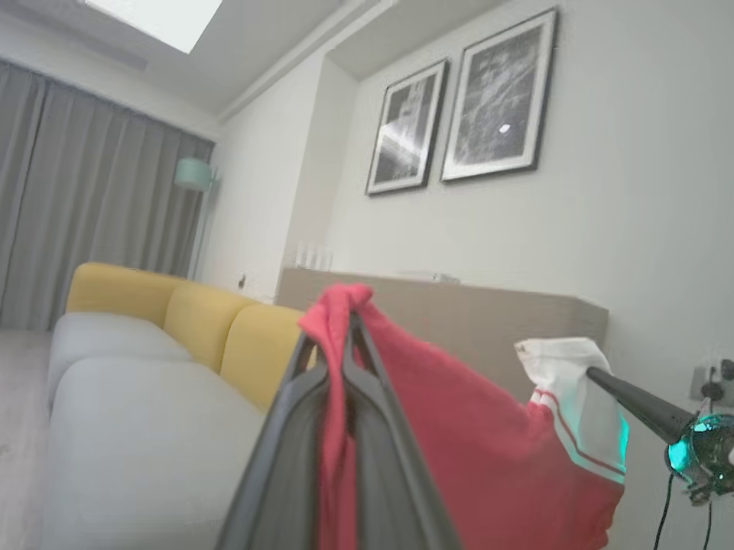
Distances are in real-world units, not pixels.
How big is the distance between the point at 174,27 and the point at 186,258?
1.941 m

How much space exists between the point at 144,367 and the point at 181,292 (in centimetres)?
125.7

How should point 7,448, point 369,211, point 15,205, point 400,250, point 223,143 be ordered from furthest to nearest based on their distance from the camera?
point 223,143 → point 15,205 → point 369,211 → point 400,250 → point 7,448

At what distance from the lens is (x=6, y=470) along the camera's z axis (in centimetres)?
101.2

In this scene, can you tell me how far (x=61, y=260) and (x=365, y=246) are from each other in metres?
2.681

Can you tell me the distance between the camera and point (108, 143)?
121.10 inches

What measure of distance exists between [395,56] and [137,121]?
8.160 feet

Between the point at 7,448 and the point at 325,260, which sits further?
the point at 325,260

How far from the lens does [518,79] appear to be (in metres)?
1.509

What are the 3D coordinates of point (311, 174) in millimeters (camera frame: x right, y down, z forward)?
(-328, -589, 2202)

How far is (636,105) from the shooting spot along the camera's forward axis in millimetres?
1205

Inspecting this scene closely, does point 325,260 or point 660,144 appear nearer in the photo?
point 660,144

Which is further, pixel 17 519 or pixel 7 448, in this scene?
pixel 7 448

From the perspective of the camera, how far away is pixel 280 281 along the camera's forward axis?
2051mm

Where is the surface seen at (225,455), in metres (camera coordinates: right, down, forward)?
(-0.314, 0.402, 0.784)

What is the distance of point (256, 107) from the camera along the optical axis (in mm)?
2990

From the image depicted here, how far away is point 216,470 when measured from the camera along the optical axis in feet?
2.368

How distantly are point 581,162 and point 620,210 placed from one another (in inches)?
8.53

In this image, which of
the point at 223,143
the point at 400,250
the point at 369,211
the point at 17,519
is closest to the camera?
the point at 17,519

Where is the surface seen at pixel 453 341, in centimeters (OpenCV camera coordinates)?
(25.8, 20.0, 114.6)

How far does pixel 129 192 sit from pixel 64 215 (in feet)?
1.816

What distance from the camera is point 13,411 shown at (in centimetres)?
138.8

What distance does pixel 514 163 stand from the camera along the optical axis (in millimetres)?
1437
